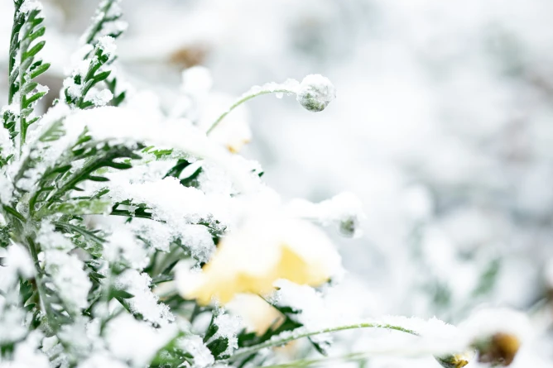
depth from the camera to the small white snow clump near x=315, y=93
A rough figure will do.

38 centimetres.

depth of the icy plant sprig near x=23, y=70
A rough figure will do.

37 centimetres.

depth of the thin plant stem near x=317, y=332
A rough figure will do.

36 centimetres.

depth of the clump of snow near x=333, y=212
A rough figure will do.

38 centimetres.

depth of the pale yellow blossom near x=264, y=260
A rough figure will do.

31 centimetres.

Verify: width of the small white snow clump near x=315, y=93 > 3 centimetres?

No.

